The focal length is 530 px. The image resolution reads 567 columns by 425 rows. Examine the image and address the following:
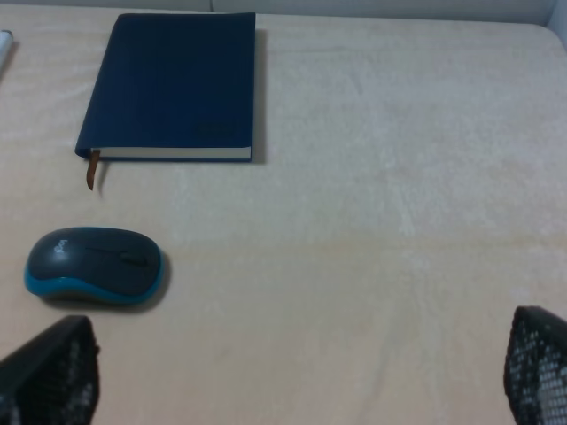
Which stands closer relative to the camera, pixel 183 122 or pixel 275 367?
pixel 275 367

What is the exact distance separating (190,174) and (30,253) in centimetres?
15.0

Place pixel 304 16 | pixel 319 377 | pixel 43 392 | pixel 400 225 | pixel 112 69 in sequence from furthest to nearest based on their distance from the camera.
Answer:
pixel 304 16 > pixel 112 69 > pixel 400 225 > pixel 319 377 > pixel 43 392

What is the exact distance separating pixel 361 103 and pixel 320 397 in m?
0.31

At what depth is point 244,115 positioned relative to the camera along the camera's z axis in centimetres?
50.5

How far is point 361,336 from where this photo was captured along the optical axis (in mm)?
390

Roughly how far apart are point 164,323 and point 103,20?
1.309 ft

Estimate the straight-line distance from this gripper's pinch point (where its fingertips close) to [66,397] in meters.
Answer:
0.05

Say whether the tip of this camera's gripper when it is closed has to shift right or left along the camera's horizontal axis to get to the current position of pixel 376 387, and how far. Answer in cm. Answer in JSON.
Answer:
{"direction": "right", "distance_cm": 6.0}

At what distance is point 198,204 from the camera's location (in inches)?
18.21

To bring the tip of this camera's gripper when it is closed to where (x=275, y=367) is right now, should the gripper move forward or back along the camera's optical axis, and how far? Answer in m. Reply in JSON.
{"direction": "forward", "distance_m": 0.255}

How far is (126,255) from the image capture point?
38.5cm

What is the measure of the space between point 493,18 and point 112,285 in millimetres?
550

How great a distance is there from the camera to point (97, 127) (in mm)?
490

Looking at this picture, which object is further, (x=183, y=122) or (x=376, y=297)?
(x=183, y=122)

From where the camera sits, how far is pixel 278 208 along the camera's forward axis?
462 millimetres

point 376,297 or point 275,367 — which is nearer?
point 275,367

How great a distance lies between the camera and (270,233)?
0.45 metres

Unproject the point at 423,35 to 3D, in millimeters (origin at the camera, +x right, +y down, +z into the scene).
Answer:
(165, -210, 627)

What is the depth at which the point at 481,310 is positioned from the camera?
0.41 metres

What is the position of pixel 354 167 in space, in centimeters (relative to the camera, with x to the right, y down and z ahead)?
(6.8, -4.5, 49.4)

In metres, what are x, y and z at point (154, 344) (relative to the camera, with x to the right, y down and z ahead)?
(-0.091, 0.092, 0.383)

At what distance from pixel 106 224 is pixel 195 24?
26.9cm

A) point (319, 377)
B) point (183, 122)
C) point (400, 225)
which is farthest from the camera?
point (183, 122)

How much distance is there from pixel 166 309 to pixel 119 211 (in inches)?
4.15

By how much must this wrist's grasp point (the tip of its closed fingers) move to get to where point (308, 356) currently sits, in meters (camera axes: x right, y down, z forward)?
(0.015, 0.069, 0.260)

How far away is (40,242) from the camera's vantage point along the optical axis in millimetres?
392
